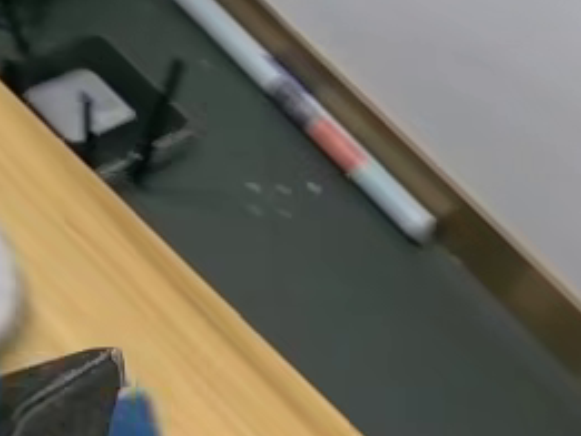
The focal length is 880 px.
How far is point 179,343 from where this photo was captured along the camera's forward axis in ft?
1.13

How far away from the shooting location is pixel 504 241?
1.20 m

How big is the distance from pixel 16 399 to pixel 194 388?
0.841 feet

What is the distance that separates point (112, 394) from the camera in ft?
0.34

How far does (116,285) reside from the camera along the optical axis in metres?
0.36

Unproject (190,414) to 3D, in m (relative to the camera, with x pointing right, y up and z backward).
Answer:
(-0.037, -0.073, -0.325)

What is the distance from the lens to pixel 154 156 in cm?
120.2

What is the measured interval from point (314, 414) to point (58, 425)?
258 mm

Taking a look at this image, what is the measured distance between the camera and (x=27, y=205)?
37.3 cm

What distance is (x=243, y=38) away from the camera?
4.454ft

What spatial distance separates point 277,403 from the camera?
33.5 cm

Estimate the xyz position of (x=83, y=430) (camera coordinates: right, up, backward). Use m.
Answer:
(-0.022, -0.023, -0.093)

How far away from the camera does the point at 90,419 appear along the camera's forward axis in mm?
95

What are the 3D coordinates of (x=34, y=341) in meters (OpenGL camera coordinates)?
(-0.095, -0.046, -0.331)
